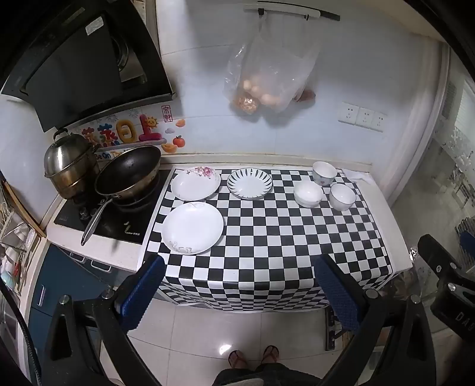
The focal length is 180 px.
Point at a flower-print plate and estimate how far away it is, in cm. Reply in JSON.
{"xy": [195, 184], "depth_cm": 67.8}
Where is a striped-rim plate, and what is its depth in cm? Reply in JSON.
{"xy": [249, 183], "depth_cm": 67.4}
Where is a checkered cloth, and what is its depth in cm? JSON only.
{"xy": [282, 243], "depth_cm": 50.2}
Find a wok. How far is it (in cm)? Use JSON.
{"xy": [128, 174], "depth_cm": 64.9}
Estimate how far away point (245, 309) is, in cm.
62.4
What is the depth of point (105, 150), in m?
0.73
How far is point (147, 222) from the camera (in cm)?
54.7
